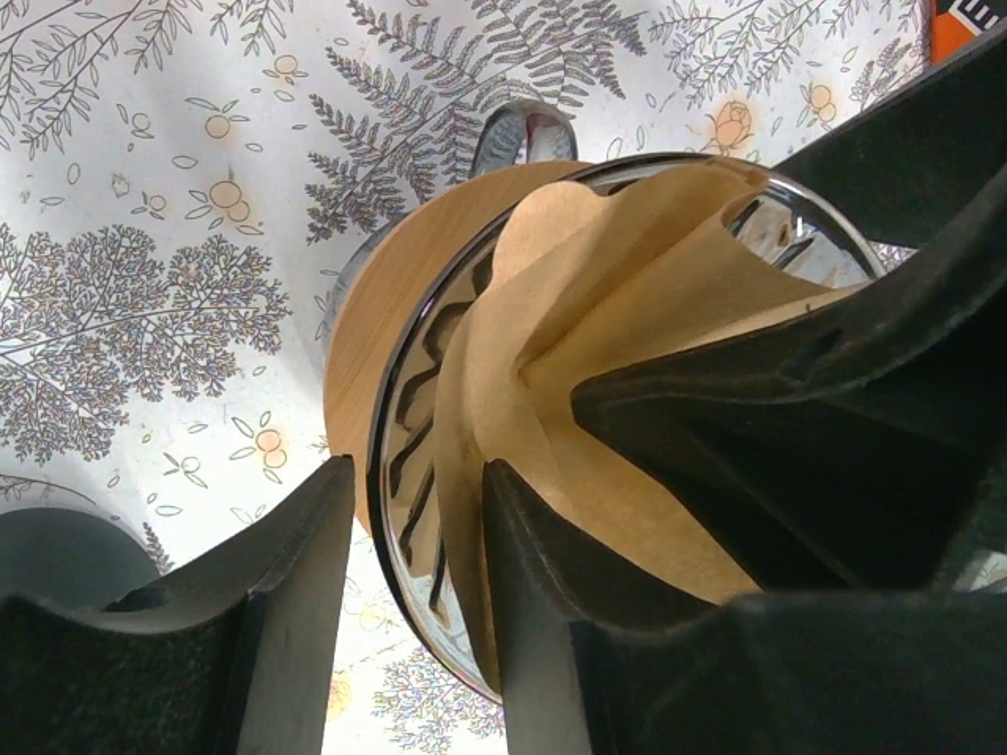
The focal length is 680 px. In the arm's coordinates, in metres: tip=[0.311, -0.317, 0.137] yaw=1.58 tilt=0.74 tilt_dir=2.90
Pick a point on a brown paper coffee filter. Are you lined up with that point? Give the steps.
Brown paper coffee filter: at (632, 278)
Going straight down, the gripper lands at: (418, 469)
Error right in the picture ~ 0.038 m
Error up in the picture ~ 0.042 m
Picture right, in the arm's axes = (cos(yaw), sin(yaw)) = (cos(1.58), sin(1.58)) = (-0.009, 1.000)
Picture up, in the arm's axes = (-sin(yaw), cos(yaw)) = (-1.000, -0.009)
Move = error right * picture right + error up * picture up = 0.038 * (-0.009, 1.000) + 0.042 * (-1.000, -0.009) = (-0.042, 0.038) m
New position = tip + move = (0.311, -0.317) + (-0.042, 0.038) = (0.269, -0.279) m
Distance to move = sqrt((-0.042)**2 + 0.038**2) = 0.057 m
Lined up (within 0.02 m)? 0.057 >= 0.02, so no
